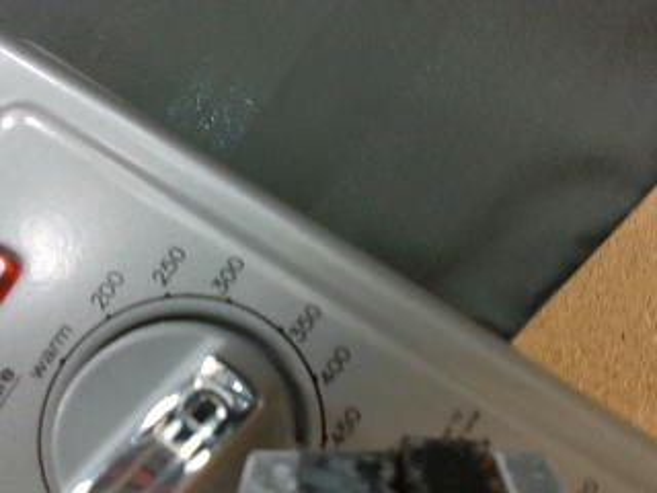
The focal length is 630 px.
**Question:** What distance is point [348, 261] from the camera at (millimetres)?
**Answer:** around 101mm

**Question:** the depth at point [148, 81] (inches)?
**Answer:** around 14.2in

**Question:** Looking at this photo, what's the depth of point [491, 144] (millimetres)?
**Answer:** around 360mm

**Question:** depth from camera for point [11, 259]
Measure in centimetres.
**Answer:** around 9.9cm

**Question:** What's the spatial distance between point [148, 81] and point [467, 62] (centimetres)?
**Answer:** around 18.1cm

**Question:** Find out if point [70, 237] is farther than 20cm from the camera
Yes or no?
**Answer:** no

